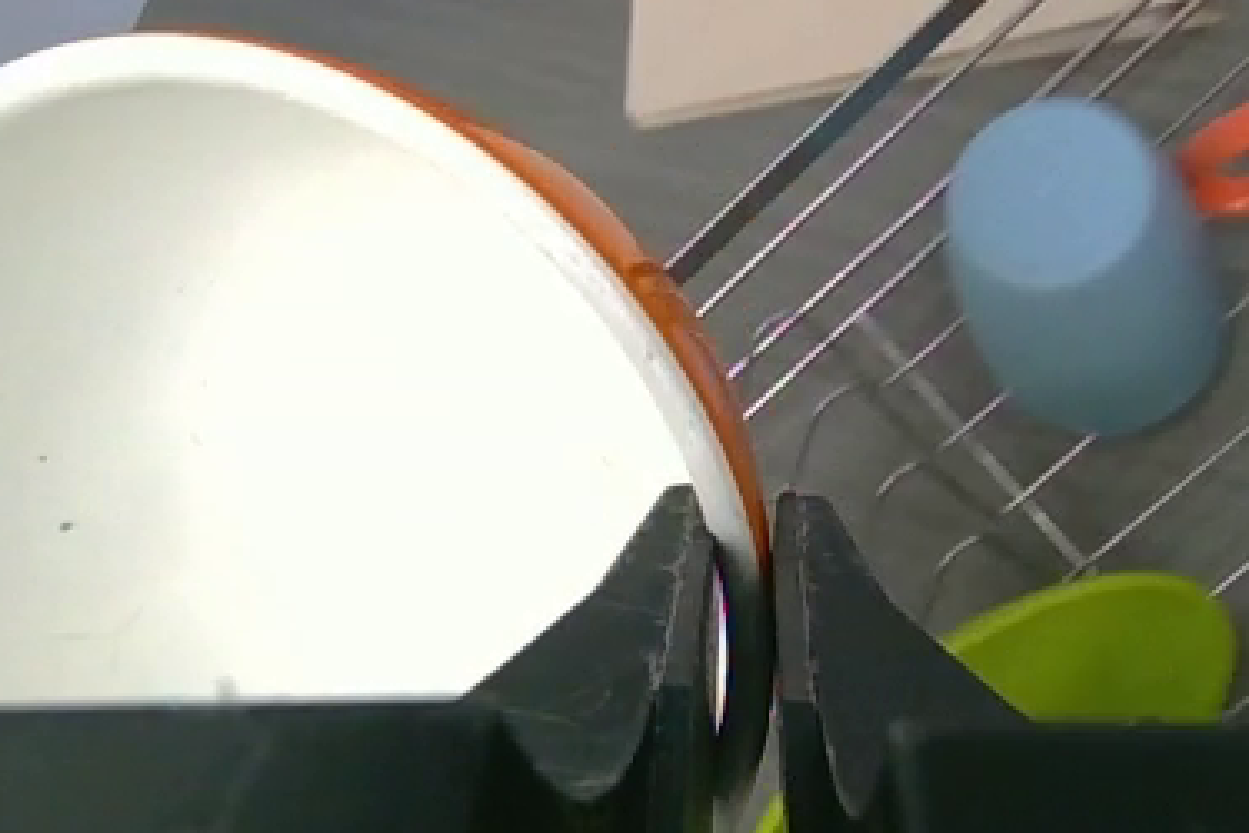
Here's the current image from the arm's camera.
Which direction of camera yaw, right or left, would bring the light blue mug closer to the middle of the image?

right

Viewed in portrait after a clockwise quarter-turn, does the light blue mug lie toward the bottom or top?

bottom

